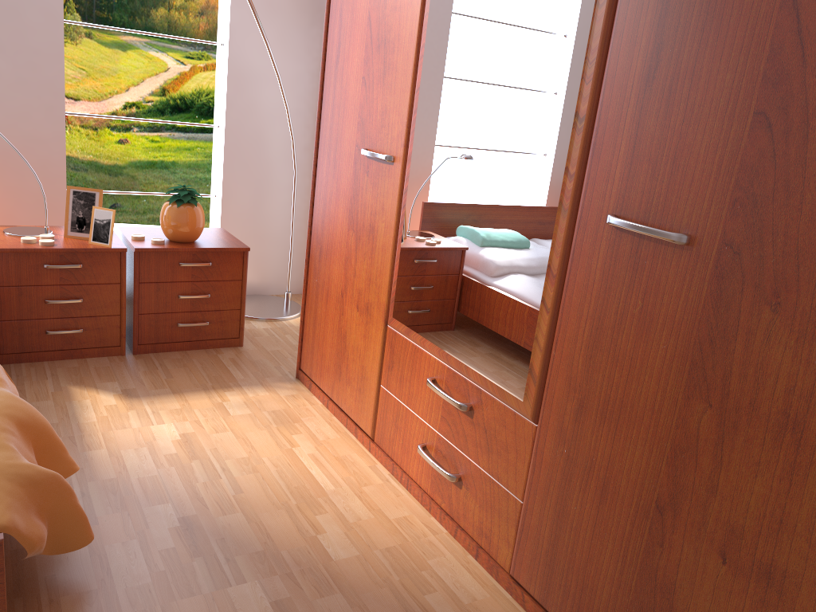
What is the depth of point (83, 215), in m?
2.608
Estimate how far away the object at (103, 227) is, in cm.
257.4
